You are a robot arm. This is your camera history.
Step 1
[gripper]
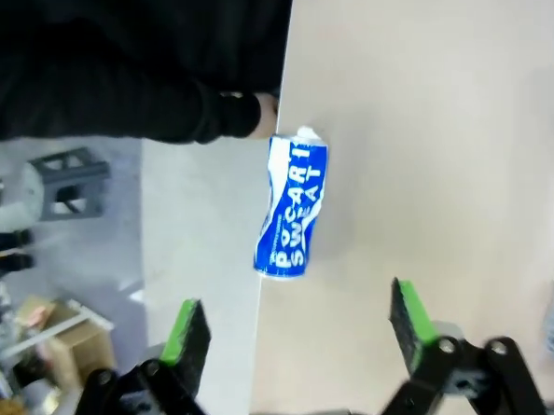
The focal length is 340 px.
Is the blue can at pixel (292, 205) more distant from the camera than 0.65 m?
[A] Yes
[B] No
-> B
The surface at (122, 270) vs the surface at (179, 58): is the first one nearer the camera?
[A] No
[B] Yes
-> A
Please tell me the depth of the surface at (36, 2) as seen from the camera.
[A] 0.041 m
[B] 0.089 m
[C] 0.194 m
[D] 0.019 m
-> C
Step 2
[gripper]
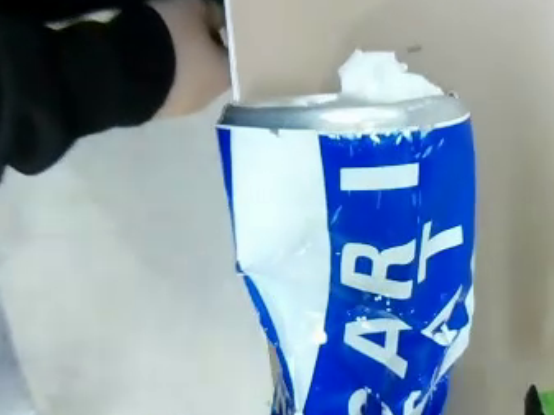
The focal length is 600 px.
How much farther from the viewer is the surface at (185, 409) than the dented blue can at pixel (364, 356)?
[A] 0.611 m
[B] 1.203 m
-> B
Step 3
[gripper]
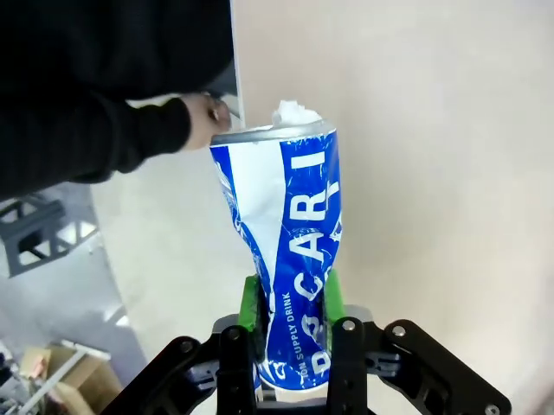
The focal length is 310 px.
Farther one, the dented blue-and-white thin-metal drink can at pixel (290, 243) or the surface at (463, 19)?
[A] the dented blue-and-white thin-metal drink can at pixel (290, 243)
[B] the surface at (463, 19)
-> B
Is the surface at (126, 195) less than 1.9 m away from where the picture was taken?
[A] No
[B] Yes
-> B
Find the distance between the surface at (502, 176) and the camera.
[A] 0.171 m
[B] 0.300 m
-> A
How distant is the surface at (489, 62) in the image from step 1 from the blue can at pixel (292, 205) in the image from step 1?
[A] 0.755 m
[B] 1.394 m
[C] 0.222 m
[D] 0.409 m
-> C
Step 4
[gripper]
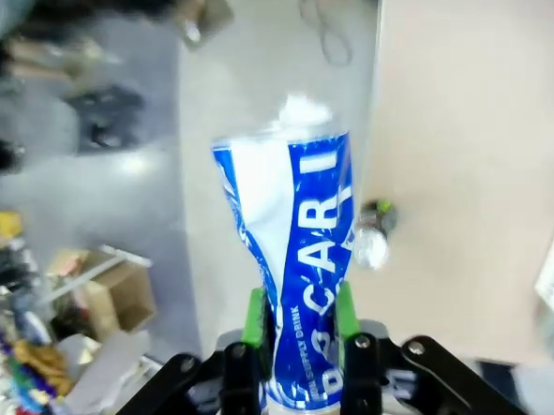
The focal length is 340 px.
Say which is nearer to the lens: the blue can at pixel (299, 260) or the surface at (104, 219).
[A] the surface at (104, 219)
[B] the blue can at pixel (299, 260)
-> B
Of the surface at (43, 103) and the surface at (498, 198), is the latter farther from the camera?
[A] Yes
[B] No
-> B
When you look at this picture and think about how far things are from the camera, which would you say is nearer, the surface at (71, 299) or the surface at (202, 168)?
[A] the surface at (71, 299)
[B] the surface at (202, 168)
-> B
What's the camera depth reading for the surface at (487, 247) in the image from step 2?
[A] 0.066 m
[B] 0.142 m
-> B
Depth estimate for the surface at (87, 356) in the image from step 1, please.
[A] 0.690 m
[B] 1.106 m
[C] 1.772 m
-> C
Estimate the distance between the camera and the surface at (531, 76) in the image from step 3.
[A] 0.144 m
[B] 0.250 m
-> A
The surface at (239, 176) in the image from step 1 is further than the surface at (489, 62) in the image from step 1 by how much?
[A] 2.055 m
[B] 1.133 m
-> B
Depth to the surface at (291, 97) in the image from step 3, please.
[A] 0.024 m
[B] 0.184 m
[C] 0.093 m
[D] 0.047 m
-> B
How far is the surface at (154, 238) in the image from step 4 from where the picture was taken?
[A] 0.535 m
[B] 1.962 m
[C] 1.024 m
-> B
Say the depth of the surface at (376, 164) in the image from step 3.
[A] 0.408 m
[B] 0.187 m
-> B
